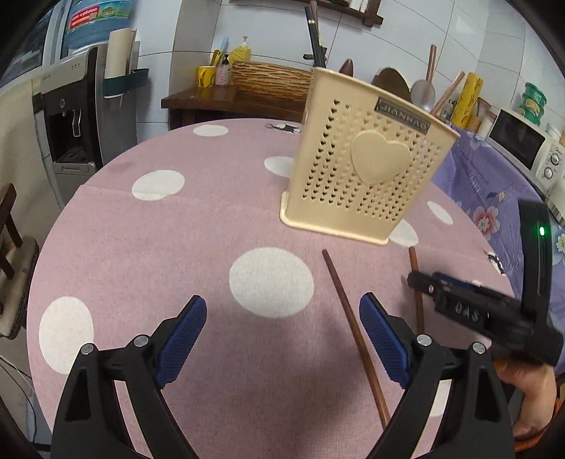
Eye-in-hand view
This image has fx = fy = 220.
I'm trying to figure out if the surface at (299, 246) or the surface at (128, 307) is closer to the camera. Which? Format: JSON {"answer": "surface at (128, 307)"}
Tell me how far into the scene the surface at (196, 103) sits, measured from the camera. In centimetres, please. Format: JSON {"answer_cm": 58}
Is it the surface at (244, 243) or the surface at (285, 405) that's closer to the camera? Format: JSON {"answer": "surface at (285, 405)"}
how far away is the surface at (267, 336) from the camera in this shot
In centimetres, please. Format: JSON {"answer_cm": 14}
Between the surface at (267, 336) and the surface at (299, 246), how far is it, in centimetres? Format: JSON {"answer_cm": 9}
